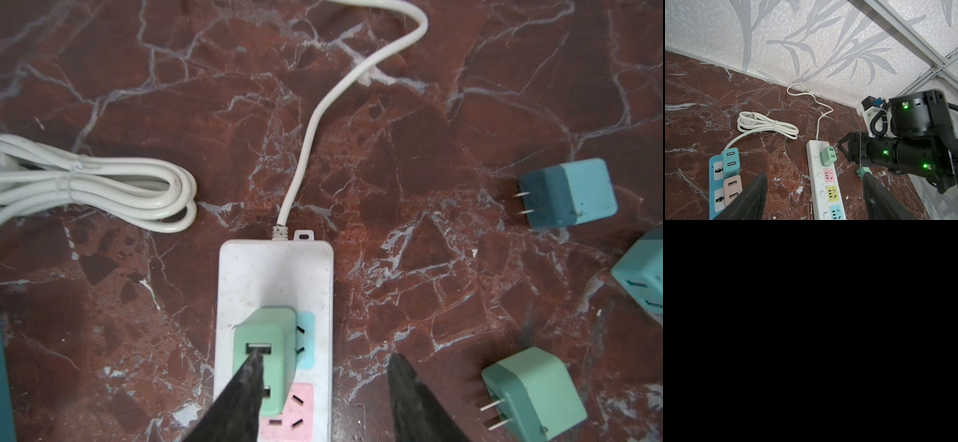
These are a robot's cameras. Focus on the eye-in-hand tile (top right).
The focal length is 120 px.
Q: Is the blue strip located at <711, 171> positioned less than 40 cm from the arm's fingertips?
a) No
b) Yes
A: b)
